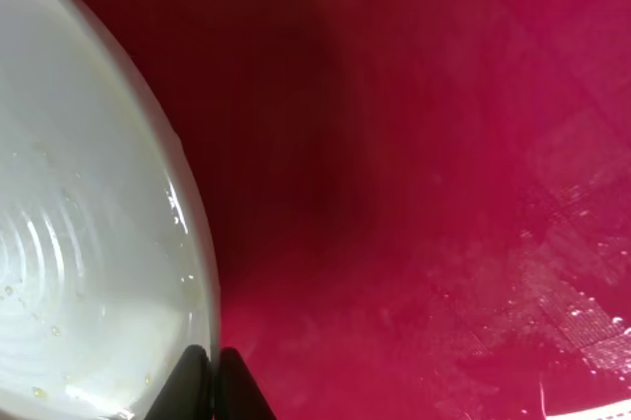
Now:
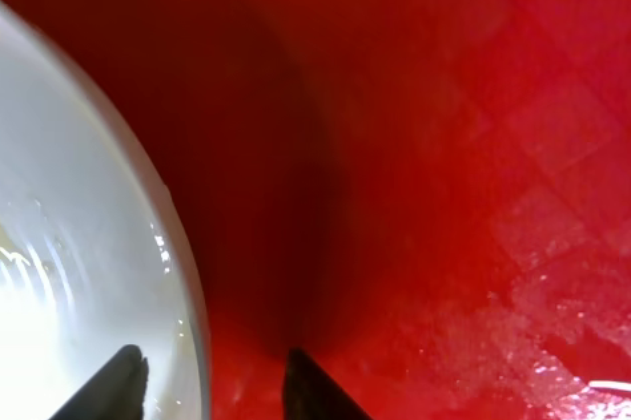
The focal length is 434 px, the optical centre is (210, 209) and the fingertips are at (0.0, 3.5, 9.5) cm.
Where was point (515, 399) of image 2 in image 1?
[547, 345]
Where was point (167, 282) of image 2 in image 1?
[179, 227]
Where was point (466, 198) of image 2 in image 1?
[502, 128]
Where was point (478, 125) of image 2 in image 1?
[520, 43]
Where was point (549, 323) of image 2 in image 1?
[588, 263]
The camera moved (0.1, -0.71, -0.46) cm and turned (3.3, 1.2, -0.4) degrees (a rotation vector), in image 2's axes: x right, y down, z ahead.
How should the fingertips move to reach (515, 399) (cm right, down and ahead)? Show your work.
Match in image 1: (547, 345)
Lens distortion: small
Without the rotation = (547, 345) rotated by (-3.3, -1.2, 0.4) degrees = (538, 373)
Parallax in y = 373 - 399 = -26 px
Pixels from centre = 373 - 209 = 164 px
Depth = (focal length * move down - pixels from centre * move ahead) / parallax = (434 * (-0.71) - 164 * (-0.46)) / (-26) = (-308.14 - (-75.44)) / (-26) = -232.7 / (-26) = 8.9 cm
Right of the camera = (x - centre x) * depth / focal length = (515 - 210) * 8.9 / 434 = 6.3 cm
Down from the camera = (y - centre y) * depth / focal length = (399 - 209) * 8.9 / 434 = 3.9 cm
From the fingertips = (right, down, depth) - fingertips = (6.3, 3.9, 8.9) - (0.0, 3.5, 9.5) = (6.3, 0.4, -0.6) cm
Between the fingers? no
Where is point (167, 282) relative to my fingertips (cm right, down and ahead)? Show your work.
Match in image 1: (179, 227)
Lens distortion: small
Without the rotation = (179, 227) rotated by (-3.3, -1.2, 0.4) degrees = (169, 252)
Parallax in y = 252 - 282 = -30 px
Pixels from centre = 252 - 209 = 43 px
Depth = (focal length * move down - pixels from centre * move ahead) / parallax = (434 * (-0.71) - 43 * (-0.46)) / (-30) = (-308.14 - (-19.78)) / (-30) = -288.36 / (-30) = 9.6 cm
Right of the camera = (x - centre x) * depth / focal length = (167 - 210) * 9.6 / 434 = -1.0 cm
Down from the camera = (y - centre y) * depth / focal length = (282 - 209) * 9.6 / 434 = 1.6 cm
From the fingertips = (right, down, depth) - fingertips = (-1.0, 1.6, 9.6) - (0.0, 3.5, 9.5) = (-1.0, -1.9, 0.1) cm
Between the fingers? maybe
